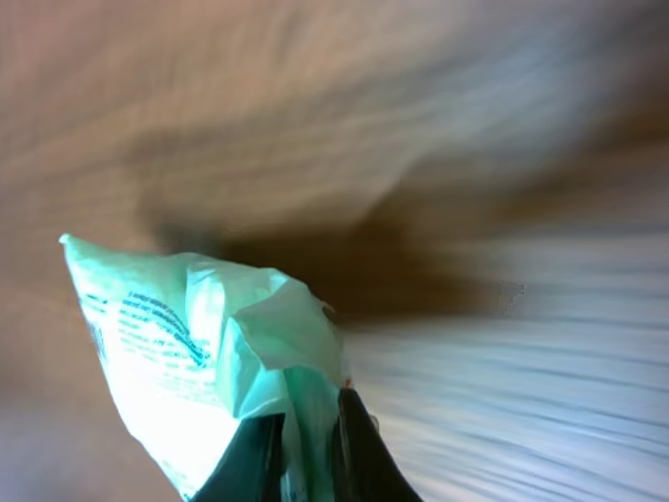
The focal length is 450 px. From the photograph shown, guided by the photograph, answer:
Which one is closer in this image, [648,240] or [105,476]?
[648,240]

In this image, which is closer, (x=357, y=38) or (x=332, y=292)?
(x=357, y=38)

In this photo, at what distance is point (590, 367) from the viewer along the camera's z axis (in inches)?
4.31

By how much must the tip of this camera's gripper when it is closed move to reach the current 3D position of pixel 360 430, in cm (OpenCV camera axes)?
(1.0, -0.5, -2.1)

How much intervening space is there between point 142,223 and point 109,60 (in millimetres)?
57

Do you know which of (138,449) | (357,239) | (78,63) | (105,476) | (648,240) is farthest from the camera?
(105,476)

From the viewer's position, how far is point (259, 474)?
0.199 ft

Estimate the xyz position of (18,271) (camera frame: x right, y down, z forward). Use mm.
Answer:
(-168, 11, 229)

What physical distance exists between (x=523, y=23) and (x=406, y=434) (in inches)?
4.60

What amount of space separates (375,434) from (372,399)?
0.074 metres

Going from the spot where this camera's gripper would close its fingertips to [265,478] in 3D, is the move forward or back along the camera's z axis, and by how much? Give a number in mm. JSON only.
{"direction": "back", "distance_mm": 33}

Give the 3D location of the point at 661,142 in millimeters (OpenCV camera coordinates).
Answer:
(61, -20, 88)

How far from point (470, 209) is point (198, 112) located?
8.4cm

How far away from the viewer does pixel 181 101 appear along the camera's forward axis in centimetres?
13.6

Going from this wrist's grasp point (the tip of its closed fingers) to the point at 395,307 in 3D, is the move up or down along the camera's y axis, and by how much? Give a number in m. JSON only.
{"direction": "up", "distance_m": 0.019}

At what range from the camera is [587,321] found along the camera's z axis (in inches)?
4.17

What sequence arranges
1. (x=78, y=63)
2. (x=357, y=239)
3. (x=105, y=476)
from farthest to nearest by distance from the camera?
(x=105, y=476) > (x=78, y=63) > (x=357, y=239)

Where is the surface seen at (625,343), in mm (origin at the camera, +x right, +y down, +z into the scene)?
(65, 21, 104)

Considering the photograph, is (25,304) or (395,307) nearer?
(395,307)

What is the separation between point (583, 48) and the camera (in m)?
0.087

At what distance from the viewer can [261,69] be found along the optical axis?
12.0 cm

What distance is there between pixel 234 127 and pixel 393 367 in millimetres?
85

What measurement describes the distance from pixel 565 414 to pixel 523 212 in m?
0.054

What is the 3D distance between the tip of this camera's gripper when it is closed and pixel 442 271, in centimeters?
5.0

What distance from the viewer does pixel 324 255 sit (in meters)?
0.133

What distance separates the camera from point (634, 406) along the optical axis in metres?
0.108

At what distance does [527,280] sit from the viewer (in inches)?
4.27
